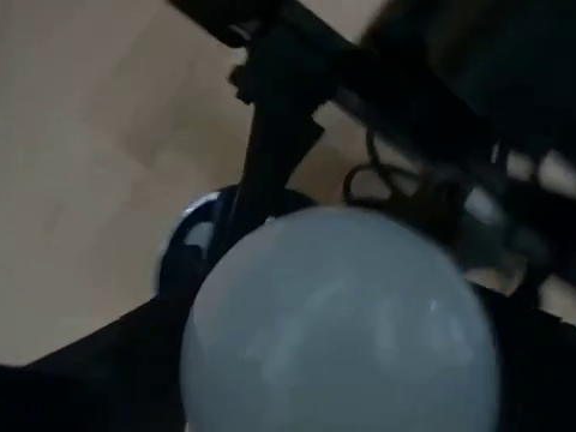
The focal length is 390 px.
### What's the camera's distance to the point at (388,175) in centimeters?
About 22.2 centimetres.

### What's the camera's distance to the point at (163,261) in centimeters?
About 19.4 centimetres.

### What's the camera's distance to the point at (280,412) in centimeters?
About 6.9 centimetres.

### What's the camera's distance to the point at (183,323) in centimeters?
About 7.8 centimetres.

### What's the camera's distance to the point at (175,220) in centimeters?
About 19.8 centimetres.

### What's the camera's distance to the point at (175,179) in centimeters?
About 19.8 centimetres.

